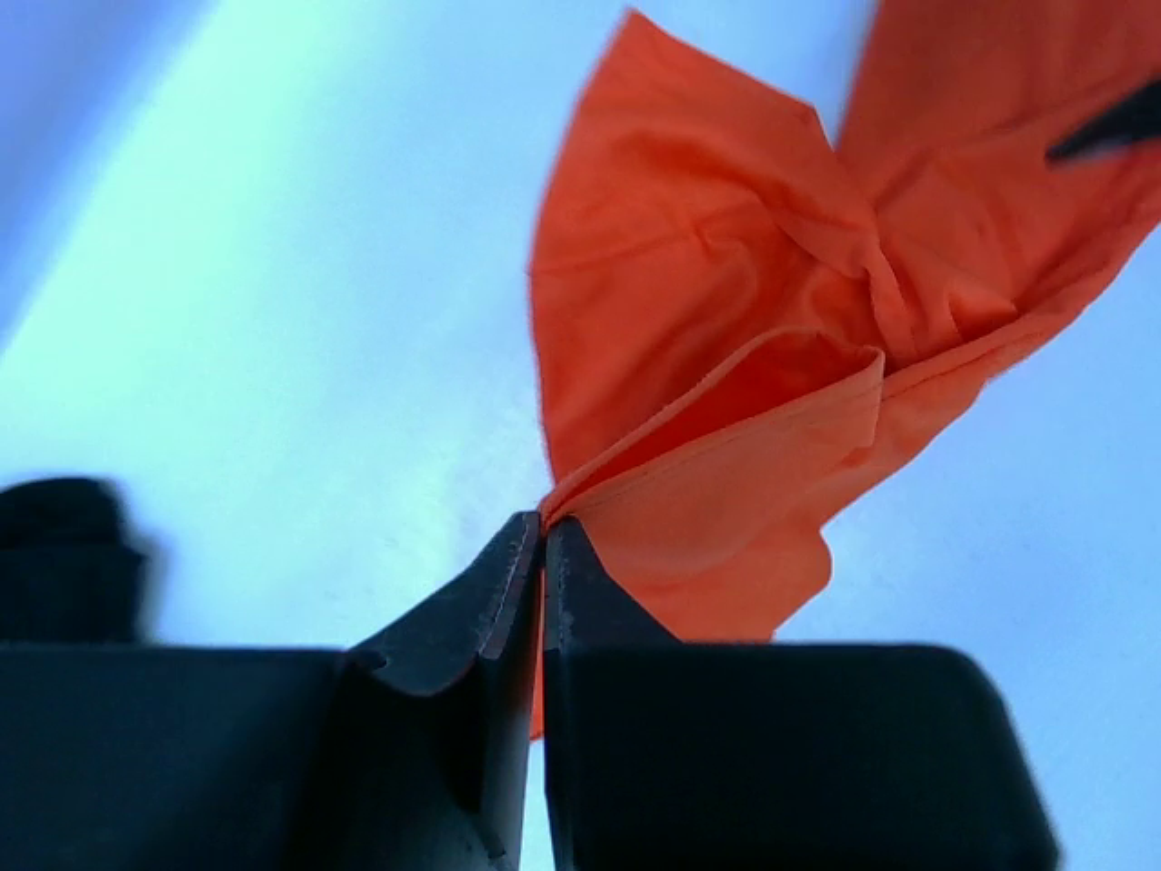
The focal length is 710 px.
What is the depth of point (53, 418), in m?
0.394
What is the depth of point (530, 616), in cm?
9.1
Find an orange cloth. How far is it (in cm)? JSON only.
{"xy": [771, 307], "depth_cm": 34.6}
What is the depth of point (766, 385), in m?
0.337
